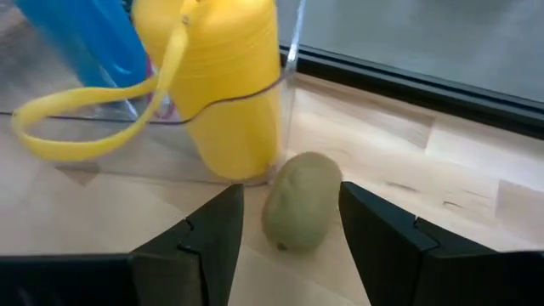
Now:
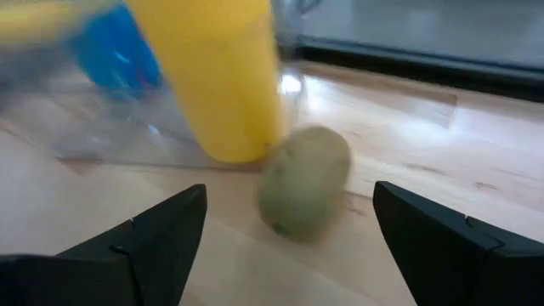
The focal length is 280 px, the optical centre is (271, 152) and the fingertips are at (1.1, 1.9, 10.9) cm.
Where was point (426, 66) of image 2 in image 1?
[408, 89]
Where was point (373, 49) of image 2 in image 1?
[360, 67]
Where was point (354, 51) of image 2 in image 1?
[343, 67]
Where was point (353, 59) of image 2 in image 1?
[340, 74]
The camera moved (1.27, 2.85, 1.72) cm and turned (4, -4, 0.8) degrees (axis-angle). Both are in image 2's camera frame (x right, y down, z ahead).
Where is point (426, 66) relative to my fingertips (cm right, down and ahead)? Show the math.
In image 1: (408, 89)
Lens distortion: small
With the camera's turn undone = (408, 89) rotated by (-4, 4, -0.8) degrees = (430, 105)
Shift in y = 105 - 66 = 39 px
Pixels from centre = 105 - 152 = -47 px
Depth = (focal length * move down - pixels from centre * move ahead) / shift = (280 * 2.85 - (-47) * 1.72) / 39 = (798 - (-80.84)) / 39 = 878.84 / 39 = 22.5 cm
Right of the camera ~ 12.6 cm
Down from the camera ~ -7.0 cm
From the fingertips = (right, down, depth) - fingertips = (12.6, -7.0, 22.5) - (1.1, 1.9, 10.9) = (11.5, -8.9, 11.6) cm
Between the fingers? no
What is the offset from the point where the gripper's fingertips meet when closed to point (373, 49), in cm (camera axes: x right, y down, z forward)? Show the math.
In image 1: (360, 67)
Lens distortion: small
With the camera's turn undone = (360, 67) rotated by (-4, 4, -0.8) degrees = (379, 85)
Shift in y = 85 - 49 = 36 px
Pixels from centre = 85 - 152 = -67 px
Depth = (focal length * move down - pixels from centre * move ahead) / shift = (280 * 2.85 - (-67) * 1.72) / 36 = (798 - (-115.24)) / 36 = 913.24 / 36 = 25.4 cm
Right of the camera ~ 9.4 cm
Down from the camera ~ -9.4 cm
From the fingertips = (right, down, depth) - fingertips = (9.4, -9.4, 25.4) - (1.1, 1.9, 10.9) = (8.3, -11.3, 14.5) cm
Between the fingers? no
